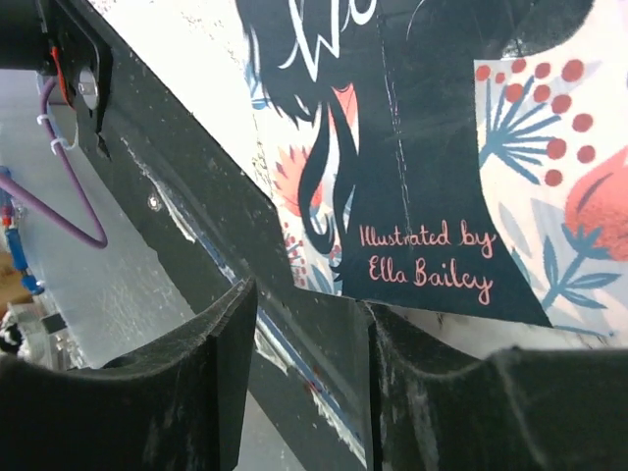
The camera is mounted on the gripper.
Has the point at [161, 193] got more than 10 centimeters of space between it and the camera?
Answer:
Yes
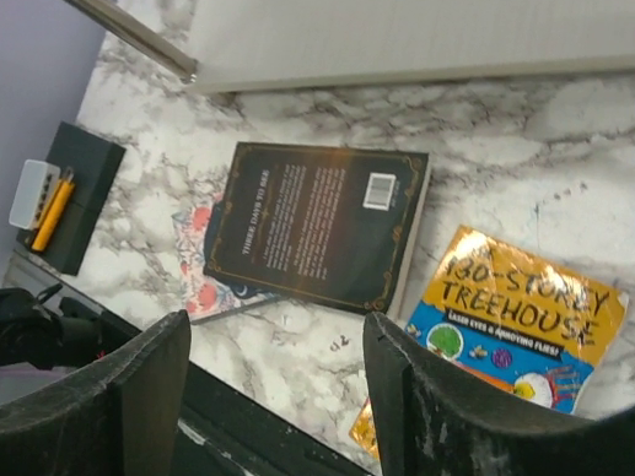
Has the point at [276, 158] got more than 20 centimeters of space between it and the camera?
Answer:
Yes
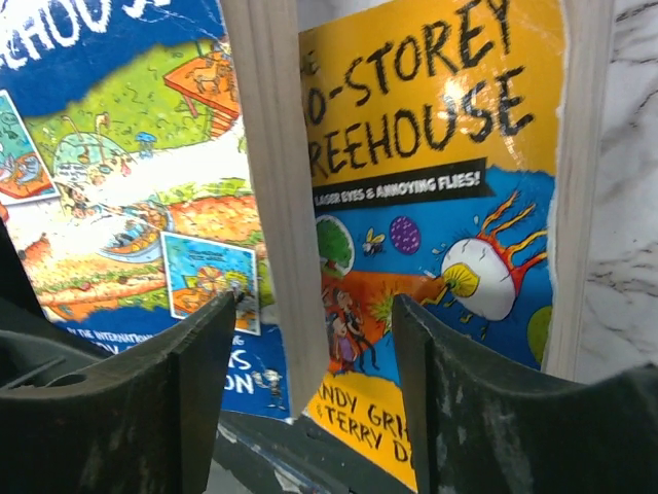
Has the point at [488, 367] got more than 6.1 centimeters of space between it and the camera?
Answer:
Yes
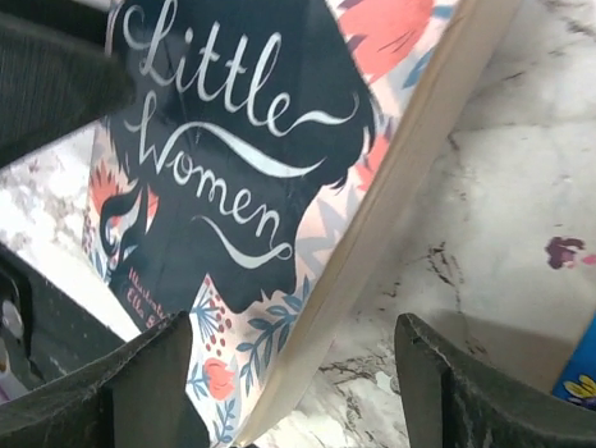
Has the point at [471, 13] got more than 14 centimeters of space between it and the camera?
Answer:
No
